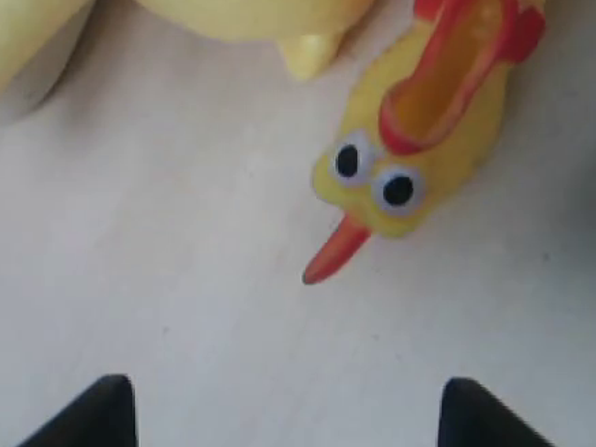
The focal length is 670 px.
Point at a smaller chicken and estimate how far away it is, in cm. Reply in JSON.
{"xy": [422, 124], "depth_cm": 13.2}
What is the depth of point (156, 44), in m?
0.22
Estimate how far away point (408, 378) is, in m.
0.18
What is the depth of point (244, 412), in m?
0.20
